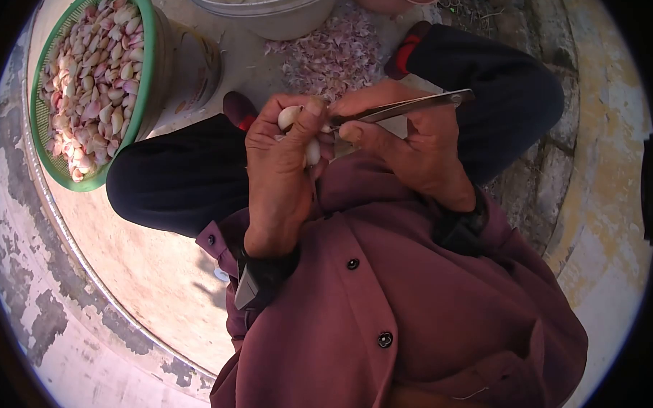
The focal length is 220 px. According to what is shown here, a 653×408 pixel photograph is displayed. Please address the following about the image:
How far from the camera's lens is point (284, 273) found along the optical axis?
0.730ft

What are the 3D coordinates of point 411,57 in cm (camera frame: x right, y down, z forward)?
(21.4, -35.8, 43.0)

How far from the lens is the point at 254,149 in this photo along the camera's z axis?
182 mm

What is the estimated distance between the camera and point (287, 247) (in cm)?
21.8

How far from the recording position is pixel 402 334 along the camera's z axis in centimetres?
12.8

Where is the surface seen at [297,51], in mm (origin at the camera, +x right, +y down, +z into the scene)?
(-79, -424, 508)

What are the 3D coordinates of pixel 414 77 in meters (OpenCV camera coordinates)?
(0.278, -0.388, 0.567)

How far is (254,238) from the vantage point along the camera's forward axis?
198mm

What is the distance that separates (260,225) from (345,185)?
0.489 ft

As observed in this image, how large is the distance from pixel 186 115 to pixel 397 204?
2.199 feet

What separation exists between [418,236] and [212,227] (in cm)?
23.5

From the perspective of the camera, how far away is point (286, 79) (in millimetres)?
553

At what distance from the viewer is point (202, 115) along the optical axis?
58.3cm

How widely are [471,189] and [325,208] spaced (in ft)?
0.614

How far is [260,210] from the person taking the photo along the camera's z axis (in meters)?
0.181

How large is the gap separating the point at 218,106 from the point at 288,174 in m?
0.548

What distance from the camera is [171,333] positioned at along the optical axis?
1.302 meters
